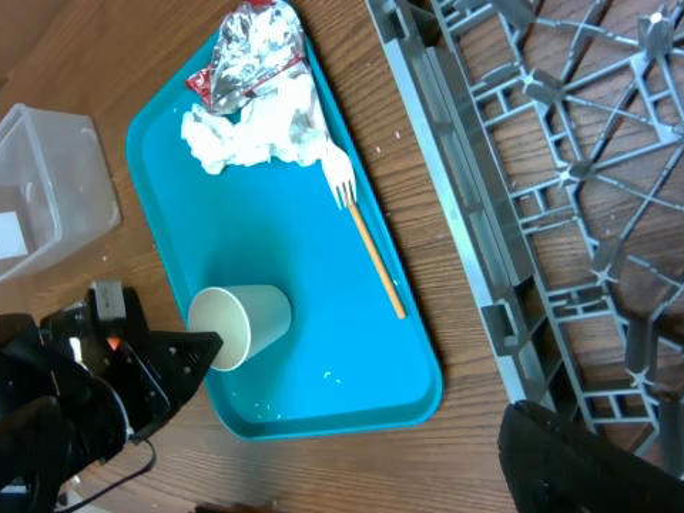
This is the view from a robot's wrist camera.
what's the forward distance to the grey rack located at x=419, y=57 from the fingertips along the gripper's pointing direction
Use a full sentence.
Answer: In the gripper's forward direction, the gap from the tips to the grey rack located at x=419, y=57 measures 0.235 m.
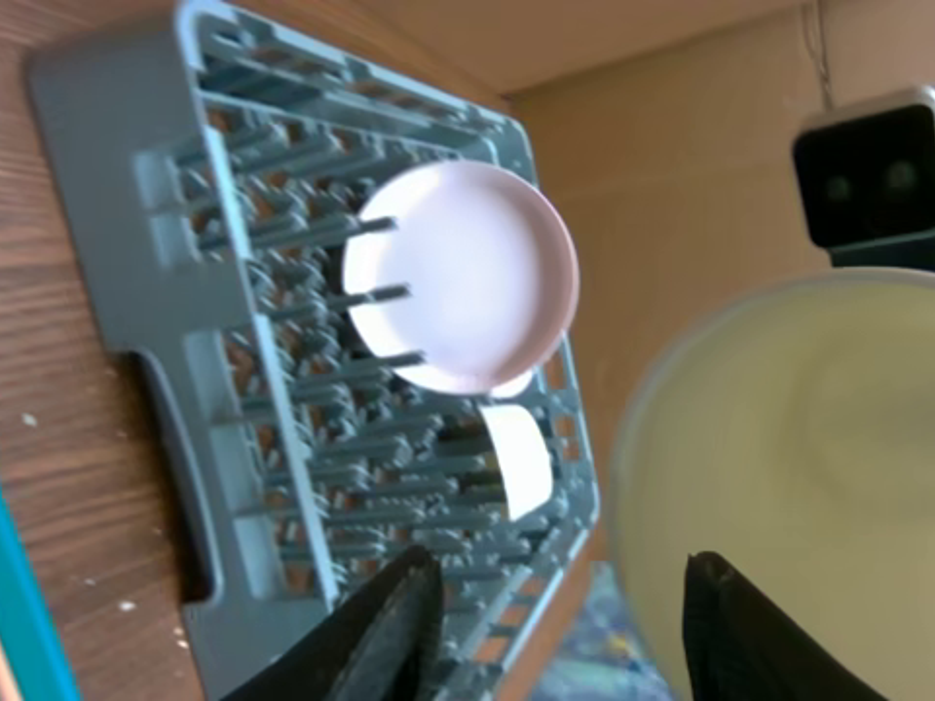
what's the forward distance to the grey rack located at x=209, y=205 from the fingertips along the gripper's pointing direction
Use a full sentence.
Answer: In the gripper's forward direction, the gap from the tips to the grey rack located at x=209, y=205 measures 0.248 m.
